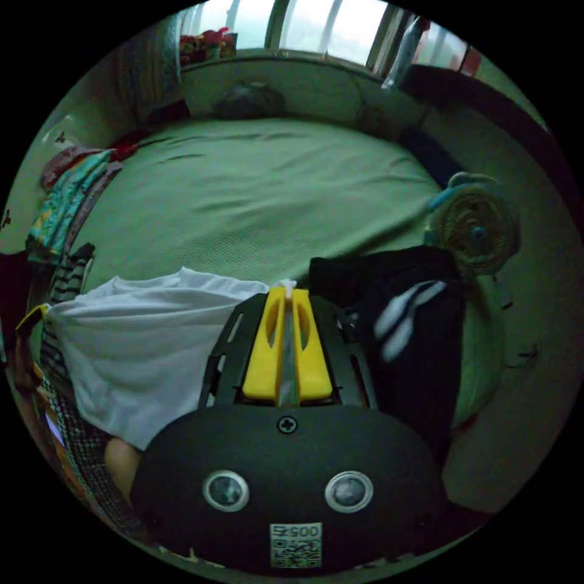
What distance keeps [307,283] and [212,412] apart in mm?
268

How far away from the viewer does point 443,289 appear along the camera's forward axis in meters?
0.193

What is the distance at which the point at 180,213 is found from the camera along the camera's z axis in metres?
0.340

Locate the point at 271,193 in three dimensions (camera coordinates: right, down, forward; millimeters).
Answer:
(-57, -260, 388)

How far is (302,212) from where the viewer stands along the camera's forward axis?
0.373 metres

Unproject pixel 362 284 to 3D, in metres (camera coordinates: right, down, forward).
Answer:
(0.084, -0.015, 0.201)

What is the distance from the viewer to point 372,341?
154 millimetres

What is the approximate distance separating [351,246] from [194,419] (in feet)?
1.187

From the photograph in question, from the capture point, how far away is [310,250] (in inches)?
13.49

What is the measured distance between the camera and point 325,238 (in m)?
0.356

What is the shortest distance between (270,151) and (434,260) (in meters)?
0.625

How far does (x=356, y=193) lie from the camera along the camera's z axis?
1.423 ft

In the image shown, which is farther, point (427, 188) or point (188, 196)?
point (427, 188)

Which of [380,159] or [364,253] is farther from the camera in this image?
[380,159]

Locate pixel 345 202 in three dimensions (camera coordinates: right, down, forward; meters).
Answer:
(0.139, -0.252, 0.409)

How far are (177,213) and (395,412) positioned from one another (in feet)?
1.785

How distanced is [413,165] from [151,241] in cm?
119.3

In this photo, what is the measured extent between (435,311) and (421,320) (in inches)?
1.28

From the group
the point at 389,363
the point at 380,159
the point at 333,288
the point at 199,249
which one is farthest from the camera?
the point at 380,159

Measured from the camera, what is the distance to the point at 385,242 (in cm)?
36.7

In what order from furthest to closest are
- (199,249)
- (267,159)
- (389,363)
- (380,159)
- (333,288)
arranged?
(380,159)
(267,159)
(199,249)
(333,288)
(389,363)

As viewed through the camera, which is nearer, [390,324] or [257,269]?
[390,324]

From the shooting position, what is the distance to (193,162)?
0.428m
